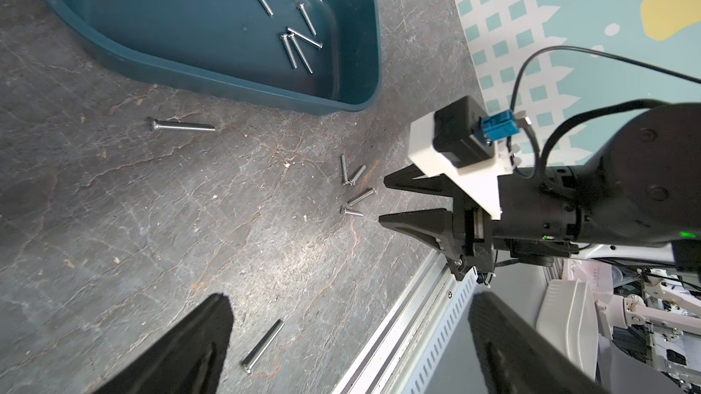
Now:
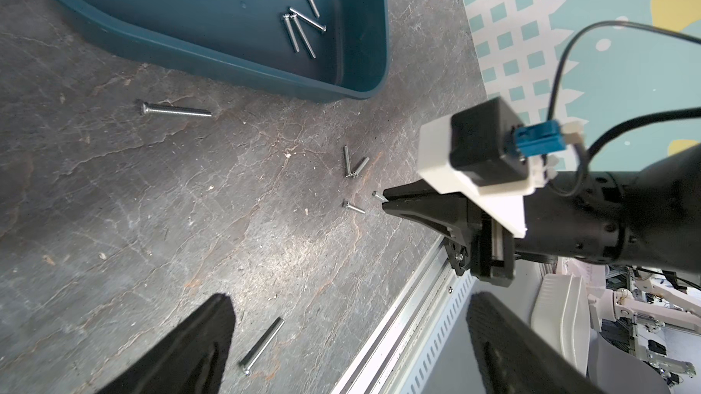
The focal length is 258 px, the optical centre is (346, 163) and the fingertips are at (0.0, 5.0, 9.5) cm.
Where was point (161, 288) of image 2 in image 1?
[169, 290]
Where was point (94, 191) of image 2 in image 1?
[109, 201]
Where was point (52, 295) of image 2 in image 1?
[72, 295]
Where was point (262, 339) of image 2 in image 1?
[263, 340]
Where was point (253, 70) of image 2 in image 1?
[253, 89]
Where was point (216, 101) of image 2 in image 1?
[219, 116]
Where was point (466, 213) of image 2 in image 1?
[451, 224]
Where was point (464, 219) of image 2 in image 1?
[450, 229]
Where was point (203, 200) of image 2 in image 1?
[207, 208]
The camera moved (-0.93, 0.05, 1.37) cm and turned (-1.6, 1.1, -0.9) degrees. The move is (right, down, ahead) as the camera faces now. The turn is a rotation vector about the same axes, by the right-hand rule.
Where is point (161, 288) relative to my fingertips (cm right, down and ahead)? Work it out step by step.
Match in image 1: (169, 290)
Lens distortion: small
With the camera's turn undone = (169, 290) rotated by (1.6, -1.1, 0.9) degrees = (162, 280)
Shift in y = 280 − 288 = -8 px, too small to triangulate
Depth ≈ 17.3 cm
Right of the camera ≈ -12.4 cm
Down from the camera ≈ 7.9 cm
Offset = (right, down, depth) − fingertips = (-12.4, 7.9, 17.3) − (0.0, 5.0, 9.5) = (-12.4, 2.9, 7.8) cm
Between the fingers? no
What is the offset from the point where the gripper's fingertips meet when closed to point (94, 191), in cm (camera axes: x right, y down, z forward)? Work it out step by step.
Match in image 1: (109, 201)
Lens distortion: small
With the camera's turn undone = (109, 201) rotated by (1.6, -1.1, 0.9) degrees = (100, 190)
Shift in x = 100 − 94 = 6 px, too small to triangulate
Depth ≈ 15.6 cm
Right of the camera = (x − centre x) × depth / focal length = (94 − 346) × 15.6 / 258 = -15.2 cm
Down from the camera = (y − centre y) × depth / focal length = (191 − 163) × 15.6 / 258 = 1.7 cm
Offset = (right, down, depth) − fingertips = (-15.2, 1.7, 15.6) − (0.0, 5.0, 9.5) = (-15.2, -3.3, 6.1) cm
Between the fingers? no
